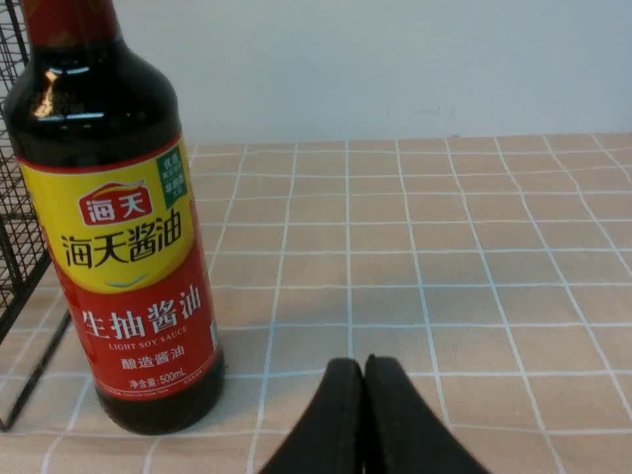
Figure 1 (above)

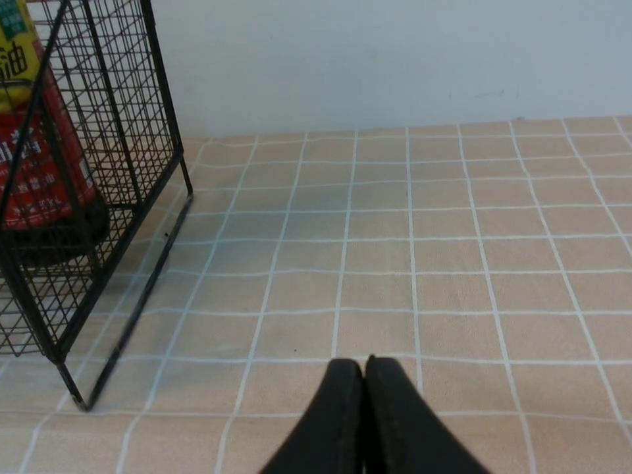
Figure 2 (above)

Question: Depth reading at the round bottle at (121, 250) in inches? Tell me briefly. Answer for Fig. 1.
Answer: Maybe 9.2 inches.

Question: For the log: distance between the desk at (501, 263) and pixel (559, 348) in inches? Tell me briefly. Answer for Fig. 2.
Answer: Best guess: 3.3 inches.

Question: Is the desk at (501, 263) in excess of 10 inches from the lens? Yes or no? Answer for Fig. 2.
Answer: yes

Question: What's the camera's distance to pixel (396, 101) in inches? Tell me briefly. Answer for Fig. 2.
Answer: I'd estimate 23.2 inches.

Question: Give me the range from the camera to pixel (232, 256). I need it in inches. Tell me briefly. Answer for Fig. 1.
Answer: That's 17.5 inches.

